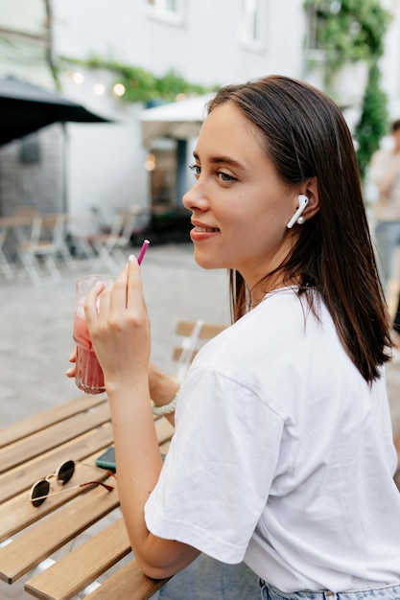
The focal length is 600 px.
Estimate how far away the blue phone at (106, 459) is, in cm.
162.3
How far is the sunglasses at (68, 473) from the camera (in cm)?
151.7
